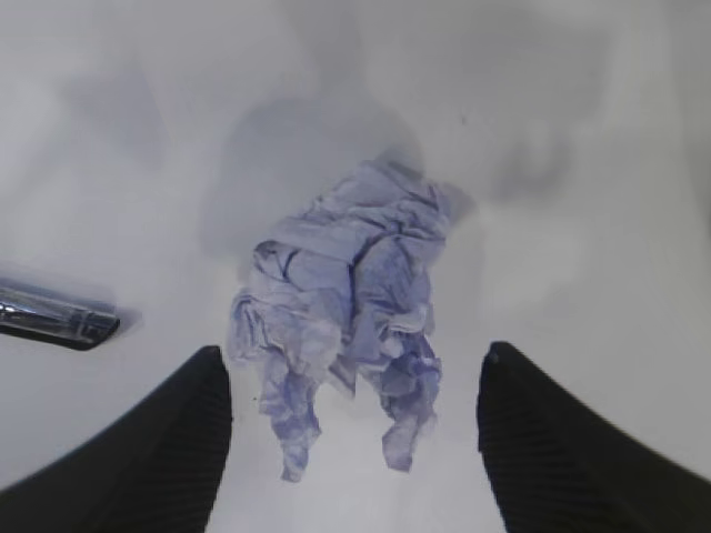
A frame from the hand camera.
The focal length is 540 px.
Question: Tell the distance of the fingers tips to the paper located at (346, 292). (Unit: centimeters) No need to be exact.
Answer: ~2 centimeters

